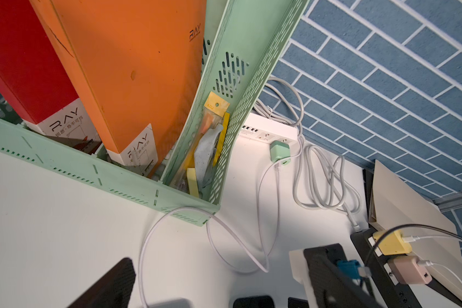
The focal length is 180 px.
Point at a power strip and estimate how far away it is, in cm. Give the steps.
Location: (262, 129)
Edges: (266, 142), (273, 120)
Size in pixels = √((273 - 266)² + (142 - 120)²) = 23 px
Real size ≈ 5.3 cm
Depth = focal length · real size / size in pixels = 180 · 5.3 / 23 = 41.5 cm
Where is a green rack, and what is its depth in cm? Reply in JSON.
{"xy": [267, 2], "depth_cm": 28.1}
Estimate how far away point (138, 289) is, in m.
0.24
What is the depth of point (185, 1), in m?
0.23
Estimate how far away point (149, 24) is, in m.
0.19
